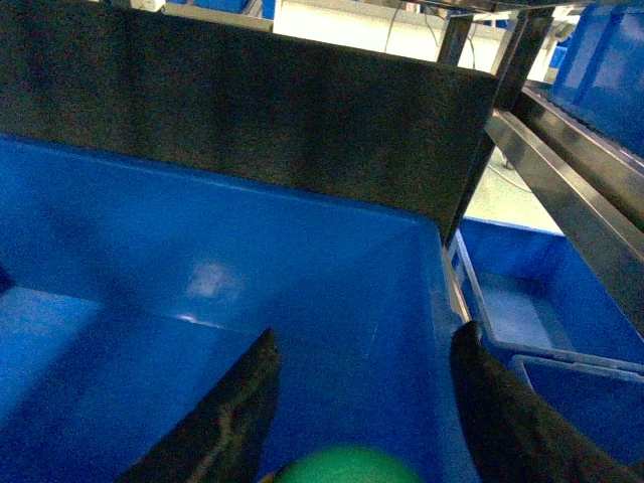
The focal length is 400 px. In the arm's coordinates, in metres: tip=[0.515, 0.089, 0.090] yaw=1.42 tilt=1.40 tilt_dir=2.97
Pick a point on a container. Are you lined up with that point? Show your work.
Container: pixel (200, 331)
Where the gripper would land if lowered vertically: below the picture
Error right in the picture ≈ -0.112 m
Error up in the picture ≈ 0.187 m
Picture right, in the arm's axes = (cos(yaw), sin(yaw)) = (cos(1.42), sin(1.42)) = (0.150, 0.989)
Picture up, in the arm's axes = (-sin(yaw), cos(yaw)) = (-0.989, 0.150)
Move = error right × picture right + error up × picture up = -0.112 × (0.150, 0.989) + 0.187 × (-0.989, 0.150) = (-0.202, -0.083) m
Goal = tip + move = (0.515, 0.089) + (-0.202, -0.083) = (0.313, 0.006) m
Distance to move = √((-0.202)² + (-0.083)²) = 0.218 m
Lined up (within 0.02 m)? 0.218 ≥ 0.02, so no
